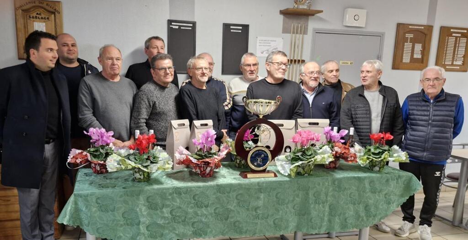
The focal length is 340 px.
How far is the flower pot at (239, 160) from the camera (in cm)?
228.1
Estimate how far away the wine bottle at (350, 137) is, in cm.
246.1
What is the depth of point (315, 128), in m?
2.418
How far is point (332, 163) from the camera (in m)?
2.328
